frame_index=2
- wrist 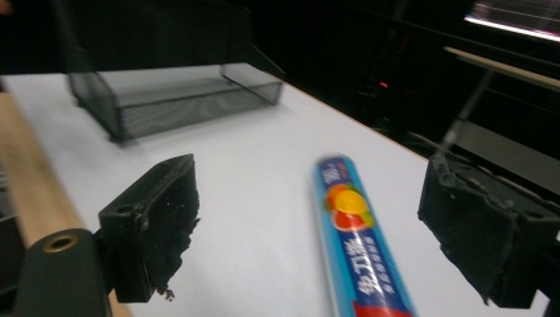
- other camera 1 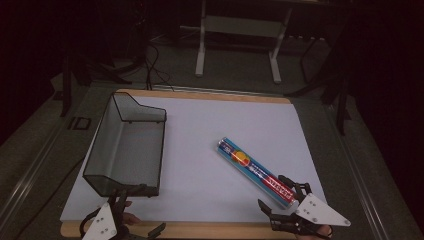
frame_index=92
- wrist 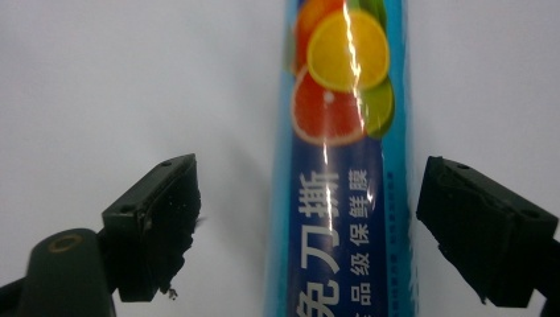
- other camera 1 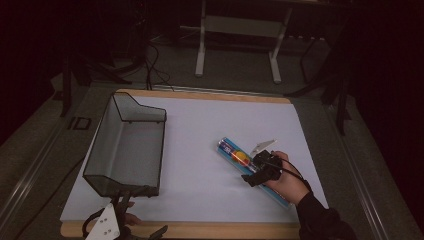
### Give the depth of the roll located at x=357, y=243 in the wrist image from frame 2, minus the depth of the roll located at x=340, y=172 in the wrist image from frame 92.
14.3 cm

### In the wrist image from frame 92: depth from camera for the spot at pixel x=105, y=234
6.3 cm

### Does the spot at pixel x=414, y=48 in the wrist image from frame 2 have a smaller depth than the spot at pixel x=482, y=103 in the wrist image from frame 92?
No

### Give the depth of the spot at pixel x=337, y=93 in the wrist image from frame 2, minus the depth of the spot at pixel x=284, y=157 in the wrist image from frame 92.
182.9 cm

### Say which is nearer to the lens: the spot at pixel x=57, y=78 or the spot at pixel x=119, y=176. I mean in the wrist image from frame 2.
The spot at pixel x=119, y=176

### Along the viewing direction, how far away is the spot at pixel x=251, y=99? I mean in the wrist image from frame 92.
16.3 cm

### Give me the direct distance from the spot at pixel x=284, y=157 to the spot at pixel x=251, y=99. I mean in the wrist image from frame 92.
6.4 cm

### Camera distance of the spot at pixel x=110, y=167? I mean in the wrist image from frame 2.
33.6 cm

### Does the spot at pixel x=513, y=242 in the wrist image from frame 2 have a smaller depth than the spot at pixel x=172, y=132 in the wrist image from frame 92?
Yes

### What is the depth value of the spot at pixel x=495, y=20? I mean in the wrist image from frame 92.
18.2 cm

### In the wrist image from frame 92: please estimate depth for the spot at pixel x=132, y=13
16.7 cm

